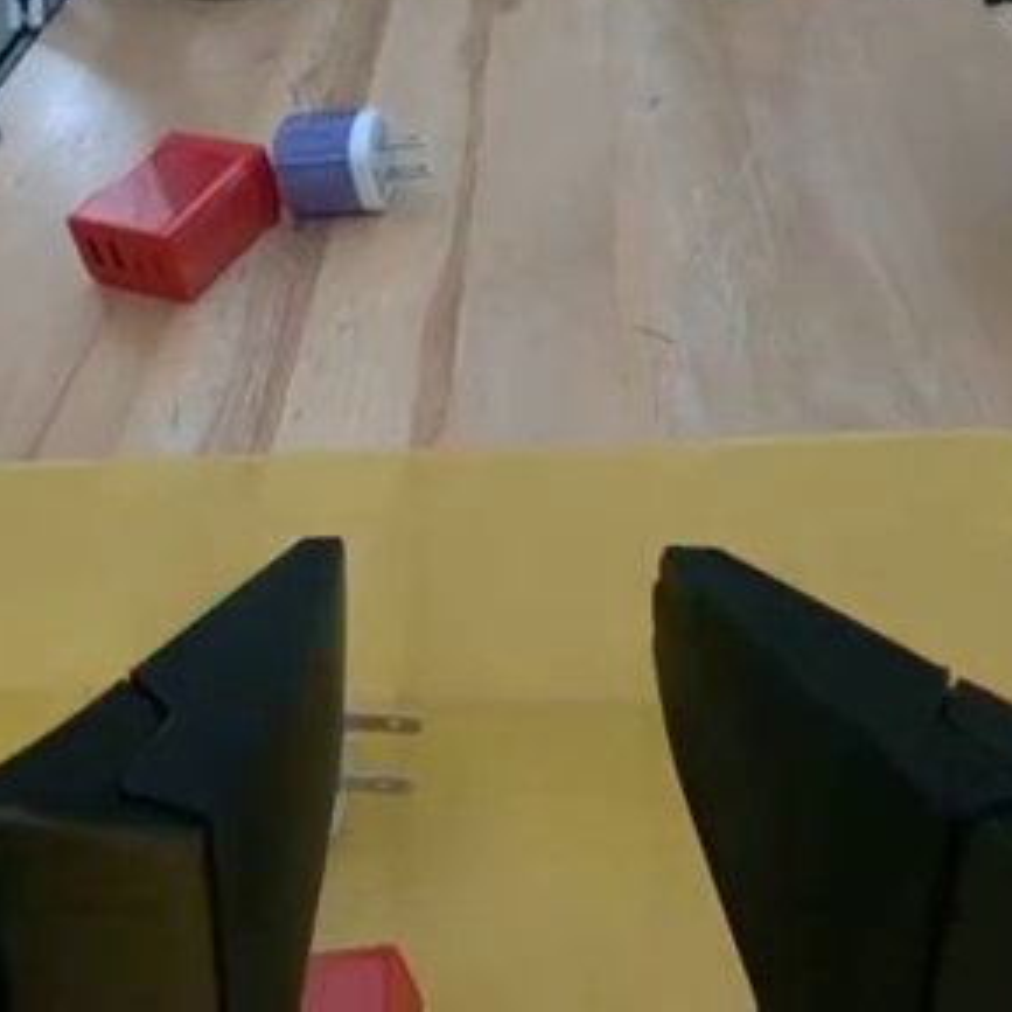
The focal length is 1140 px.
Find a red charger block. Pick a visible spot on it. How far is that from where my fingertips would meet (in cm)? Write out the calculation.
Where the fingertips would meet: pixel (500, 583), depth ~ 10.9 cm
Red charger block: pixel (176, 218), depth ~ 35.3 cm
Ahead = object depth - fingertip depth = 35.3 - 10.9 = 24.4 cm
Right of the fingertips ~ -7.7 cm
Down from the fingertips ~ -7.2 cm
Straight-line distance = sqrt(ahead**2 + right**2 + down**2) = sqrt(24.4**2 + (-7.7)**2 + (-7.2)**2) = 26.6 cm
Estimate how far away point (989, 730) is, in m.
0.07
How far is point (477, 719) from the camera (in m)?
0.23
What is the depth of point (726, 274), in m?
0.33
